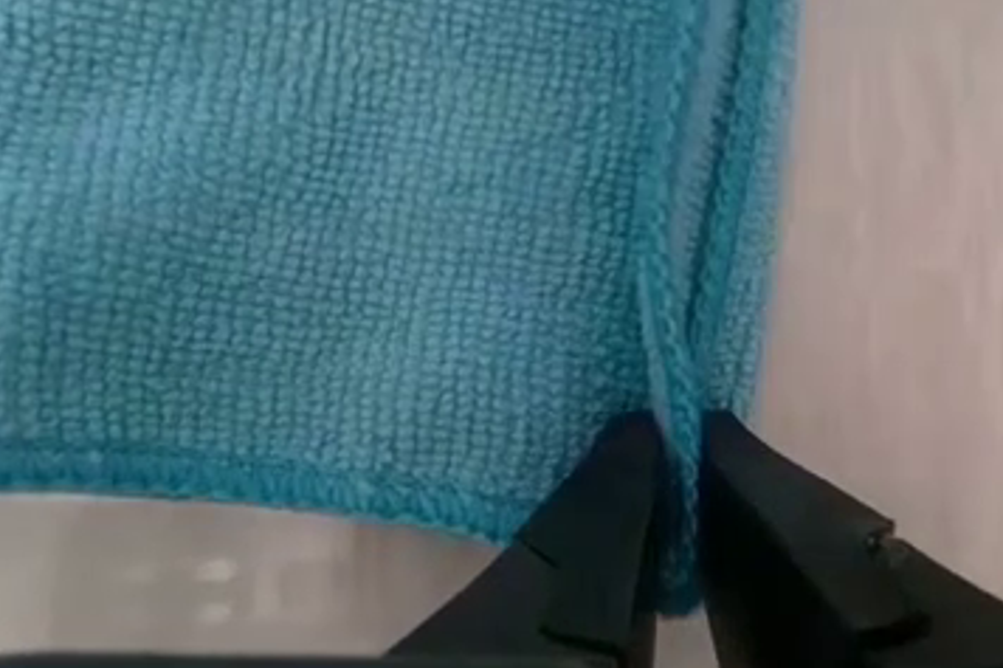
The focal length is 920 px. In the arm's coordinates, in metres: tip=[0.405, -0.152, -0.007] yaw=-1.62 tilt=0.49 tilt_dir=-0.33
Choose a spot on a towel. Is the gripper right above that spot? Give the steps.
Towel: pixel (226, 114)
Where the gripper would land: (664, 478)
Offset right in the picture ≈ -0.053 m
Offset up in the picture ≈ 0.042 m
Picture right, in the arm's axes = (cos(yaw), sin(yaw)) = (cos(-1.62), sin(-1.62)) = (-0.049, -0.999)
Picture up, in the arm's axes = (-sin(yaw), cos(yaw)) = (0.999, -0.049)
Move = offset right · picture right + offset up · picture up = -0.053 · (-0.049, -0.999) + 0.042 · (0.999, -0.049) = (0.045, 0.051) m
Goal = tip + move = (0.405, -0.152) + (0.045, 0.051) = (0.450, -0.101) m
Length of the move = √(0.045² + 0.051²) = 0.068 m
Lined up (within 0.02 m)? 0.068 ≥ 0.02, so no
